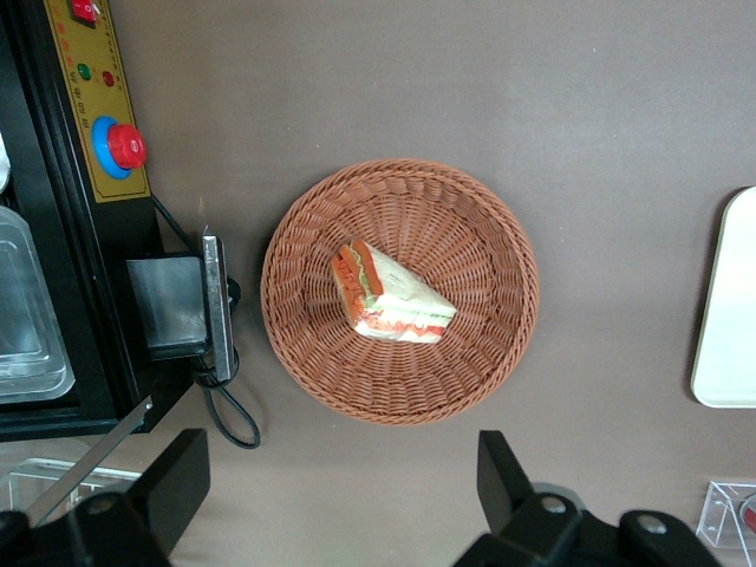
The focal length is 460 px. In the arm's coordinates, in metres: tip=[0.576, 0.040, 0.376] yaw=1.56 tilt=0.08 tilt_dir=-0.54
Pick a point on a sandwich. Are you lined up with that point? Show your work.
Sandwich: pixel (397, 302)
Going straight down, the gripper lands at: (377, 280)
Error right in the image ≈ 0.017 m
Error up in the image ≈ -0.019 m
Image right, in the arm's axes = (cos(yaw), sin(yaw)) = (cos(1.56), sin(1.56)) = (0.011, 1.000)
Image up, in the arm's axes = (-sin(yaw), cos(yaw)) = (-1.000, 0.011)
Move = error right × image right + error up × image up = 0.017 × (0.011, 1.000) + (-0.019) × (-1.000, 0.011) = (0.019, 0.017) m
Target = tip + move = (0.576, 0.040) + (0.019, 0.017) = (0.595, 0.057) m
Distance to move = √(0.019² + 0.017²) = 0.025 m
Lined up (within 0.02 m)? 0.025 ≥ 0.02, so no
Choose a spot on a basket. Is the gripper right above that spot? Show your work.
Basket: pixel (473, 212)
Going straight down, the gripper lands at: (377, 280)
Error right in the image ≈ 0.096 m
Error up in the image ≈ 0.056 m
Image right, in the arm's axes = (cos(yaw), sin(yaw)) = (cos(1.56), sin(1.56)) = (0.011, 1.000)
Image up, in the arm's axes = (-sin(yaw), cos(yaw)) = (-1.000, 0.011)
Move = error right × image right + error up × image up = 0.096 × (0.011, 1.000) + 0.056 × (-1.000, 0.011) = (-0.055, 0.097) m
Target = tip + move = (0.576, 0.040) + (-0.055, 0.097) = (0.521, 0.137) m
Distance to move = √((-0.055)² + 0.097²) = 0.112 m
Lined up (within 0.02 m)? 0.112 ≥ 0.02, so no
